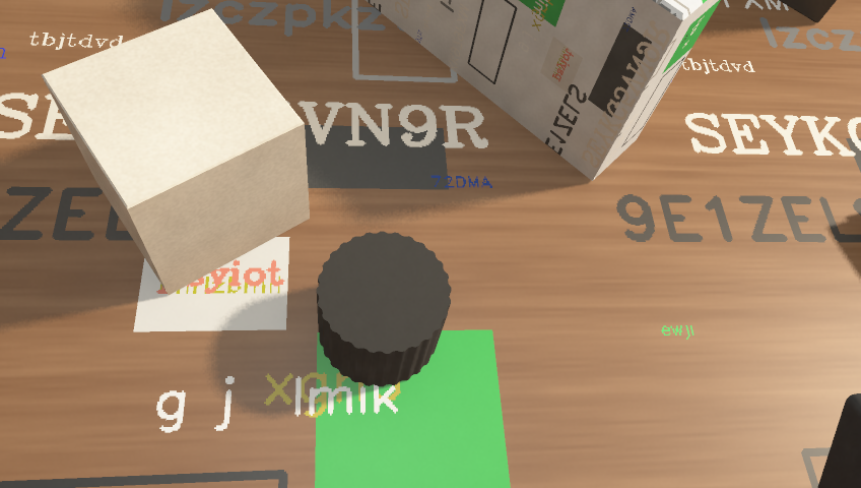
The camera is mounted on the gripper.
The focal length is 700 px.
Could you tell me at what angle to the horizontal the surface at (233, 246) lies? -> 90 deg
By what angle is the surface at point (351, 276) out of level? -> 0 deg
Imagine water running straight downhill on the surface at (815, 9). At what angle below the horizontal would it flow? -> 90 deg
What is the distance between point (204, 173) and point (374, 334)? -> 1.6 inches
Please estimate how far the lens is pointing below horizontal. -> 60 deg
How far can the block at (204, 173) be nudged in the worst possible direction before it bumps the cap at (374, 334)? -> 0.7 inches
